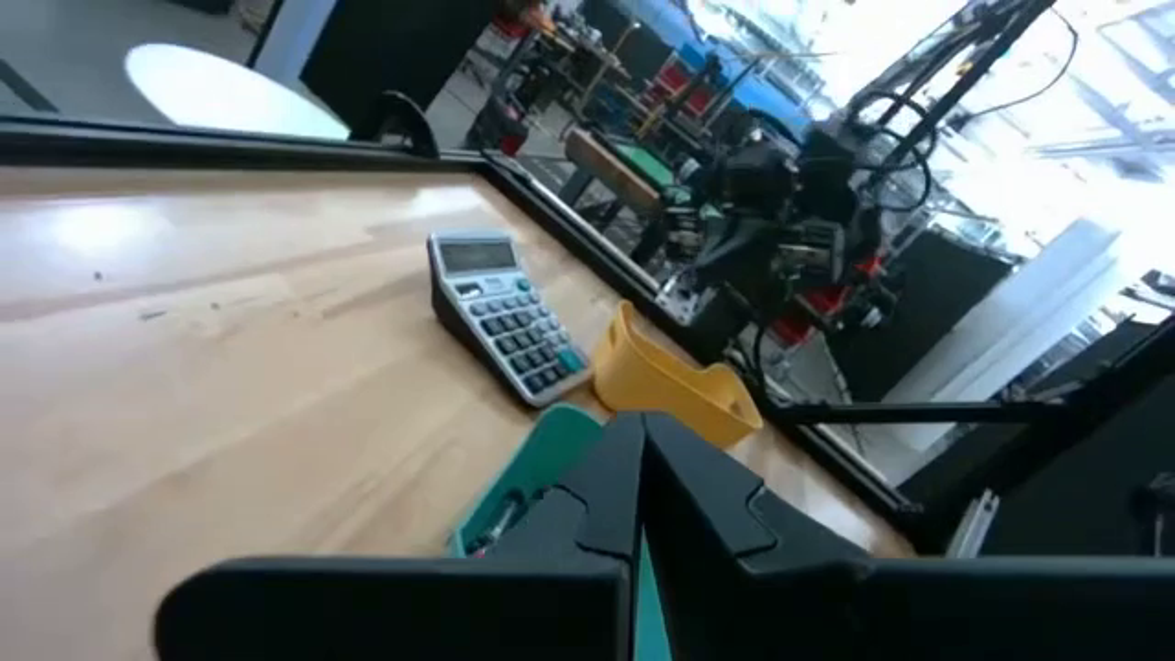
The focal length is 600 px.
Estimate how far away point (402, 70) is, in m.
2.920
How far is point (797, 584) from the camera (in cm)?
4.7
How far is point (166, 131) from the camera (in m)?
0.363
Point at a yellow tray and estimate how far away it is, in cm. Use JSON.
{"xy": [647, 382], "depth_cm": 49.7}
